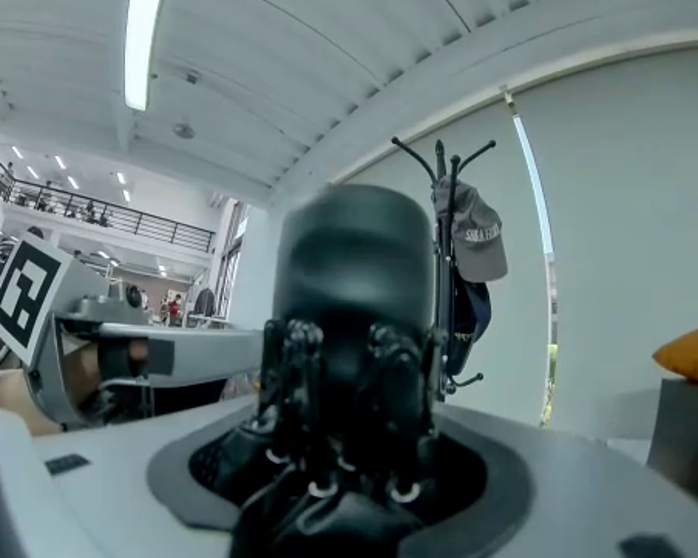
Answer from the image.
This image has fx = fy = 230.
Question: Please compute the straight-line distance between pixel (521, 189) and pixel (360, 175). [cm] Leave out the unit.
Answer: 137.0

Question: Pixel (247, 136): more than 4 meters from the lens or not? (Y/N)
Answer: N.

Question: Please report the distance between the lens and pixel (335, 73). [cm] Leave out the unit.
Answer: 141.6

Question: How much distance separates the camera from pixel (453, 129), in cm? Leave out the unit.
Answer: 134.1

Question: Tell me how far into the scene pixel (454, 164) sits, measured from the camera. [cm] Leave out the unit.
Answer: 43.8

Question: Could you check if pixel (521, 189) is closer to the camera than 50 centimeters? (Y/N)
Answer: N.

